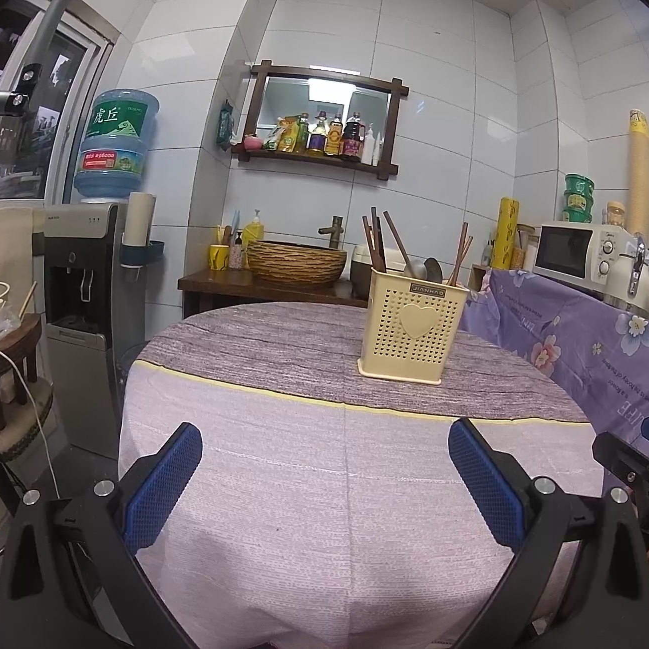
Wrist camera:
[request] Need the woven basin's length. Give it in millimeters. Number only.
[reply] 340
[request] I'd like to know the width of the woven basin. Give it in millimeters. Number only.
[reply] 136
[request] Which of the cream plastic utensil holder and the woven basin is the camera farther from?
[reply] woven basin
